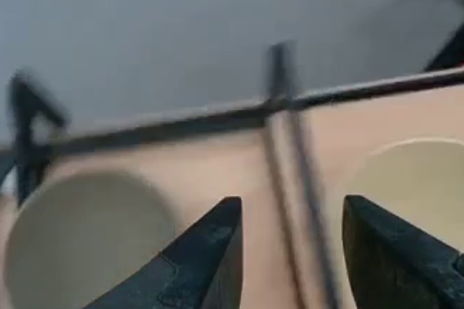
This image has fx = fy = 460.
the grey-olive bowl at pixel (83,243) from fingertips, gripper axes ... left: 15.7 centimetres, down: 15.8 centimetres and forward: 23.7 centimetres
